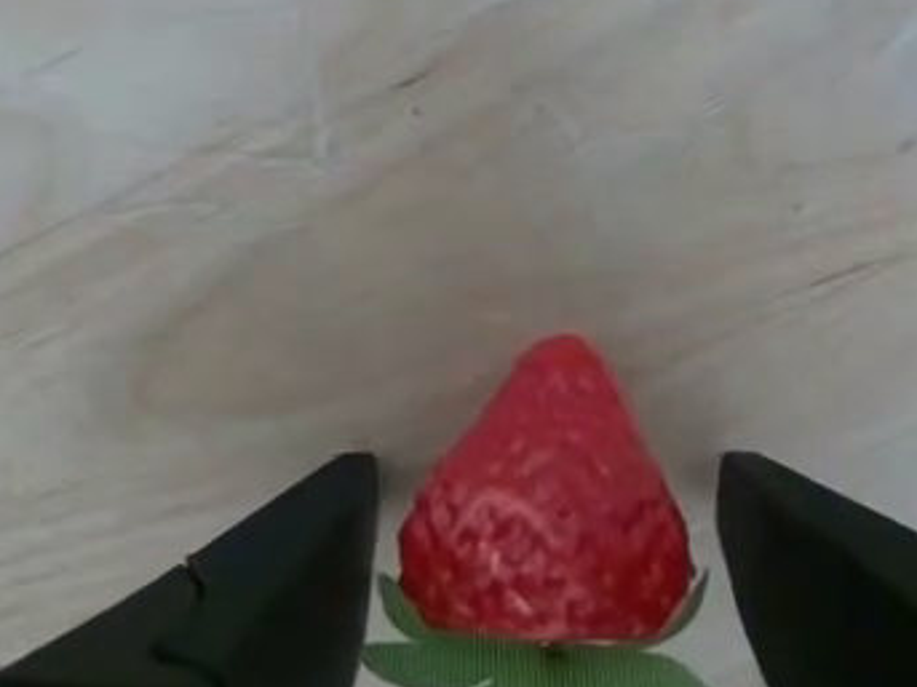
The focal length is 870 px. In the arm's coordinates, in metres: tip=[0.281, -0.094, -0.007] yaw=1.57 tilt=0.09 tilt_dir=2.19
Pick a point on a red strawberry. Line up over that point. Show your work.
Red strawberry: pixel (541, 541)
Spot straight below the gripper: (554, 498)
Gap right in the image ≈ -0.004 m
Gap up in the image ≈ 0.004 m
Image right, in the arm's axes = (cos(yaw), sin(yaw)) = (cos(1.57), sin(1.57)) = (0.001, 1.000)
Image up, in the arm's axes = (-sin(yaw), cos(yaw)) = (-1.000, 0.001)
Move = gap right × image right + gap up × image up = -0.004 × (0.001, 1.000) + 0.004 × (-1.000, 0.001) = (-0.004, -0.004) m
Target = tip + move = (0.281, -0.094) + (-0.004, -0.004) = (0.277, -0.098) m
Length of the move = √((-0.004)² + (-0.004)²) = 0.006 m
Lined up before moving (within 0.02 m)? 0.006 < 0.02, so yes
